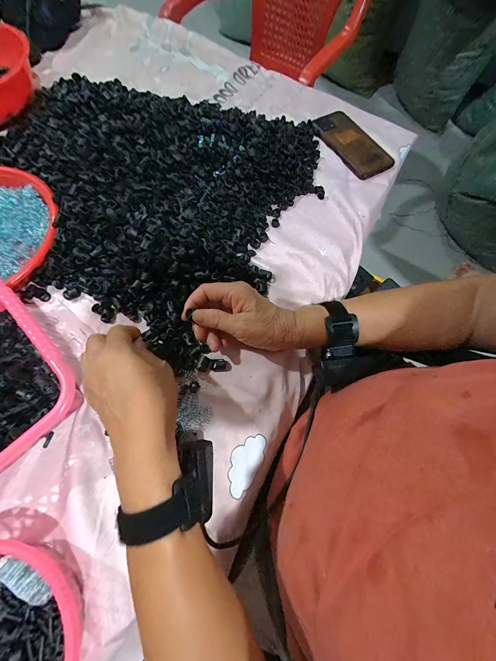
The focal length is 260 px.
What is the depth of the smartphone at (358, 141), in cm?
48.4
